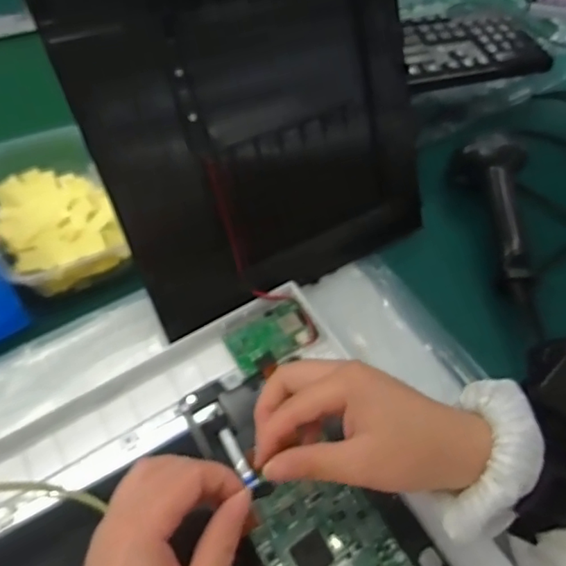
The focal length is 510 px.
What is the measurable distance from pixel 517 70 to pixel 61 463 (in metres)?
0.54

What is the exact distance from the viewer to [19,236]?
1.434 ft

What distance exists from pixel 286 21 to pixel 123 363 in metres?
0.27

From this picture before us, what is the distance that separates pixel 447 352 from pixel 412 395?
0.468ft

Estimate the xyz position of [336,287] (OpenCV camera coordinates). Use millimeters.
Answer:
(47, 2, 434)

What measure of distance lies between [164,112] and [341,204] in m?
0.16

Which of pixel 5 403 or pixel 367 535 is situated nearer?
pixel 367 535

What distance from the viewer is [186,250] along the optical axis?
1.191ft

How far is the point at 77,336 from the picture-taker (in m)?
0.39

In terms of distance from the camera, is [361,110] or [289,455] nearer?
[289,455]

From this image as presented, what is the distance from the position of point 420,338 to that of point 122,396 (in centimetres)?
22.4

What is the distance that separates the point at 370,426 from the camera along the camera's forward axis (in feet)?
0.85

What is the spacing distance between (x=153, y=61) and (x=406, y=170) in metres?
0.23

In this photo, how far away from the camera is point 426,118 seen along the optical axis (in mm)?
533

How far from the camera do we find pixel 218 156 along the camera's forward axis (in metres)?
0.35

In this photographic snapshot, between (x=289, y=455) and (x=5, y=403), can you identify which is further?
(x=5, y=403)

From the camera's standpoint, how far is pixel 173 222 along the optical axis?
35.1 cm

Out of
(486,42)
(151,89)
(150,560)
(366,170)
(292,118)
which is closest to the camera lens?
(150,560)

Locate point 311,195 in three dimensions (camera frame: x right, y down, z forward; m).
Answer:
(0.024, -0.071, 0.401)

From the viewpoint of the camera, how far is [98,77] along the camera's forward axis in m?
0.29

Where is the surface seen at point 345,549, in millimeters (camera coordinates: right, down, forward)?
(39, 153, 315)

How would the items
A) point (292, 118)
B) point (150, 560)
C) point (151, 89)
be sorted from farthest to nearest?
point (292, 118) → point (151, 89) → point (150, 560)

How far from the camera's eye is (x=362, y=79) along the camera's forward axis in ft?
1.23
